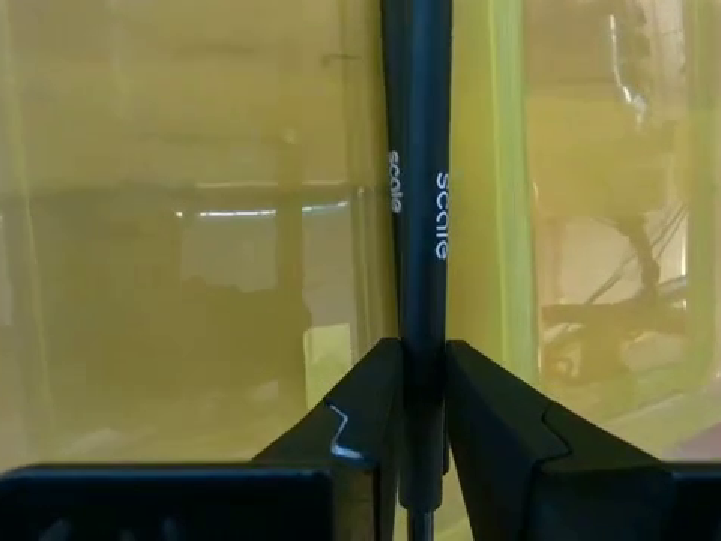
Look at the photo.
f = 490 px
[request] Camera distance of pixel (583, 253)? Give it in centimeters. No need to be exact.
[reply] Depth: 18cm.
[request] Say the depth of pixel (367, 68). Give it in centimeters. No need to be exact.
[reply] Looks like 15cm.
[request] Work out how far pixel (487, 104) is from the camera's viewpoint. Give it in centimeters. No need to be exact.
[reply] Maybe 17cm.
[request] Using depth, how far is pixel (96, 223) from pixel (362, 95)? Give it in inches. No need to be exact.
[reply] roughly 3in
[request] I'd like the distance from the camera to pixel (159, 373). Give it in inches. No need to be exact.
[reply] Pixel (159, 373) sits about 5in away.
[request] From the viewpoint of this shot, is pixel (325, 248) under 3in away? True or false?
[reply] False
